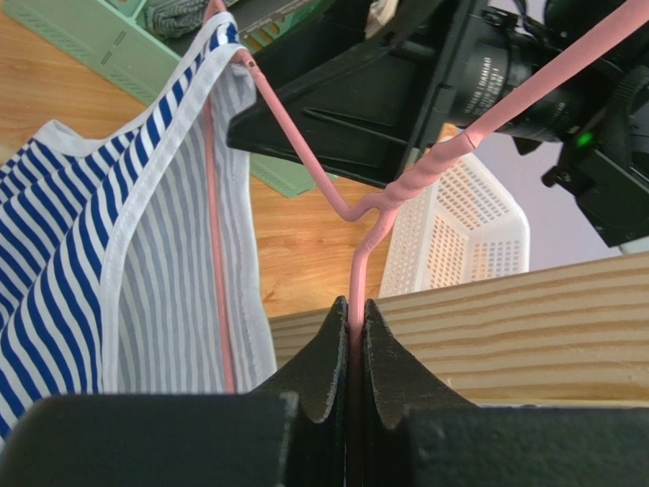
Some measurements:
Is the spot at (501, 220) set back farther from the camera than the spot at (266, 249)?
Yes.
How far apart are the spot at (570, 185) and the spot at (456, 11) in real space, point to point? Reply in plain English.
That's roughly 13.0 centimetres.
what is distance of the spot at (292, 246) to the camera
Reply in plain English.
It's 57.8 centimetres away.
